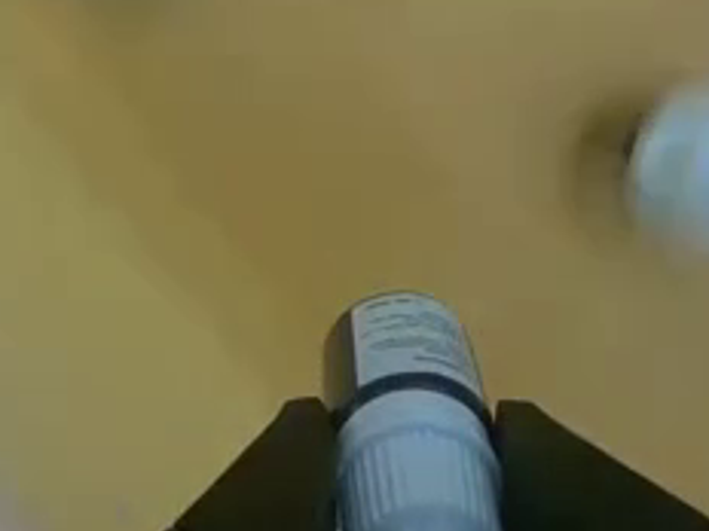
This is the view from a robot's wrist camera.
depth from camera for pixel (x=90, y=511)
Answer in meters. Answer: 0.166 meters
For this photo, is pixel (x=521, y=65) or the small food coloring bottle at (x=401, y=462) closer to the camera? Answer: The small food coloring bottle at (x=401, y=462)
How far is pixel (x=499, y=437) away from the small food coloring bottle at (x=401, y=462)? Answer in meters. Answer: 0.010 meters
